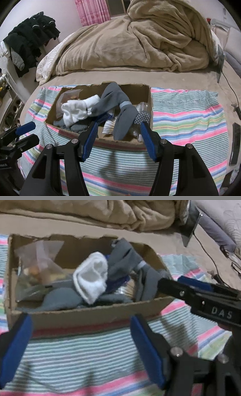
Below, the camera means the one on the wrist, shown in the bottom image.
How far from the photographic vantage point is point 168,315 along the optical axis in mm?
326

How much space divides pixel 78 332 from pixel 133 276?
5.14 inches

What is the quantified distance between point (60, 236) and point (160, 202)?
477 mm

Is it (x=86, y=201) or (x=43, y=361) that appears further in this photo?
(x=86, y=201)

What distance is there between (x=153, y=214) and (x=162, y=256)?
194 millimetres

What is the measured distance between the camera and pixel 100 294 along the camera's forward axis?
0.20 meters

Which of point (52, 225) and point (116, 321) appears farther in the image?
point (52, 225)

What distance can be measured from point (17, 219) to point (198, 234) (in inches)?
38.56

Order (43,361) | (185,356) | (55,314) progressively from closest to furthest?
(185,356) → (55,314) → (43,361)

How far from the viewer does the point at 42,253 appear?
17.9 cm

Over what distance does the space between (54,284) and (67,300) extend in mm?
27

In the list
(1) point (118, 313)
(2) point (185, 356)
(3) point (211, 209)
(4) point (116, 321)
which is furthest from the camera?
(3) point (211, 209)

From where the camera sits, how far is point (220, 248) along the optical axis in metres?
0.98

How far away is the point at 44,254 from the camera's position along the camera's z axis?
18.0 centimetres

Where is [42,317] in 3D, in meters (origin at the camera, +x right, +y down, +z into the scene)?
(-0.079, 0.021, 0.164)

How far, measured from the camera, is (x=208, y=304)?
14.8 centimetres

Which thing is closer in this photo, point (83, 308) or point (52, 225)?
point (83, 308)

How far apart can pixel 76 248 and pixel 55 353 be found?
0.533 feet

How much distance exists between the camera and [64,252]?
252mm

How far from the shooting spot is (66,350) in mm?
207

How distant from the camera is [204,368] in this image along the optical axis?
8.2 cm

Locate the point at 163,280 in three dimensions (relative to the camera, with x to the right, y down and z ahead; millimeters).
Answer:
(53, -20, 206)

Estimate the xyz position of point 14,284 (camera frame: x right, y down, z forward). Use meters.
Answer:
(-0.151, -0.016, 0.213)
